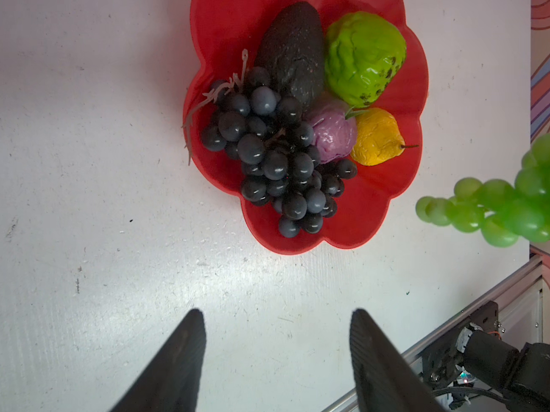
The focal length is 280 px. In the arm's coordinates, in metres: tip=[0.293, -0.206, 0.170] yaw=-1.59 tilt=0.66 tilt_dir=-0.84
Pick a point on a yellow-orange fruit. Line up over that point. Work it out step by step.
Yellow-orange fruit: pixel (376, 137)
Spot straight below the gripper: (176, 226)
Gap right in the picture ≈ 0.168 m
Gap up in the picture ≈ 0.070 m
Picture right, in the arm's axes = (cos(yaw), sin(yaw)) = (cos(-1.59), sin(-1.59)) = (-0.019, -1.000)
Picture up, in the arm's axes = (-sin(yaw), cos(yaw)) = (1.000, -0.019)
Move = gap right × picture right + gap up × picture up = 0.168 × (-0.019, -1.000) + 0.070 × (1.000, -0.019) = (0.067, -0.169) m
Goal = tip + move = (0.293, -0.206) + (0.067, -0.169) = (0.360, -0.375) m
Distance to move = √(0.067² + (-0.169)²) = 0.182 m
Lined up to begin with (within 0.02 m)? 0.182 ≥ 0.02, so no
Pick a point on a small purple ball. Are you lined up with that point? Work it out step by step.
Small purple ball: pixel (334, 131)
Spot straight below the gripper: (176, 226)
Gap right in the picture ≈ 0.117 m
Gap up in the picture ≈ 0.073 m
Picture right, in the arm's axes = (cos(yaw), sin(yaw)) = (cos(-1.59), sin(-1.59)) = (-0.019, -1.000)
Picture up, in the arm's axes = (-sin(yaw), cos(yaw)) = (1.000, -0.019)
Move = gap right × picture right + gap up × picture up = 0.117 × (-0.019, -1.000) + 0.073 × (1.000, -0.019) = (0.071, -0.118) m
Goal = tip + move = (0.293, -0.206) + (0.071, -0.118) = (0.364, -0.324) m
Distance to move = √(0.071² + (-0.118)²) = 0.138 m
Lined up (within 0.02 m)? 0.138 ≥ 0.02, so no
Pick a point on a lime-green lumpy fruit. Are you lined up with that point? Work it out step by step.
Lime-green lumpy fruit: pixel (364, 57)
Spot straight below the gripper: (176, 226)
Gap right in the picture ≈ 0.136 m
Gap up in the picture ≈ 0.130 m
Picture right, in the arm's axes = (cos(yaw), sin(yaw)) = (cos(-1.59), sin(-1.59)) = (-0.019, -1.000)
Picture up, in the arm's axes = (-sin(yaw), cos(yaw)) = (1.000, -0.019)
Move = gap right × picture right + gap up × picture up = 0.136 × (-0.019, -1.000) + 0.130 × (1.000, -0.019) = (0.127, -0.138) m
Goal = tip + move = (0.293, -0.206) + (0.127, -0.138) = (0.420, -0.344) m
Distance to move = √(0.127² + (-0.138)²) = 0.188 m
Lined up (within 0.02 m)? 0.188 ≥ 0.02, so no
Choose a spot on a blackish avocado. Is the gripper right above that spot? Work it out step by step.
Blackish avocado: pixel (292, 53)
Spot straight below the gripper: (176, 226)
Gap right in the picture ≈ 0.073 m
Gap up in the picture ≈ 0.125 m
Picture right, in the arm's axes = (cos(yaw), sin(yaw)) = (cos(-1.59), sin(-1.59)) = (-0.019, -1.000)
Picture up, in the arm's axes = (-sin(yaw), cos(yaw)) = (1.000, -0.019)
Move = gap right × picture right + gap up × picture up = 0.073 × (-0.019, -1.000) + 0.125 × (1.000, -0.019) = (0.124, -0.075) m
Goal = tip + move = (0.293, -0.206) + (0.124, -0.075) = (0.417, -0.281) m
Distance to move = √(0.124² + (-0.075)²) = 0.145 m
Lined up (within 0.02 m)? 0.145 ≥ 0.02, so no
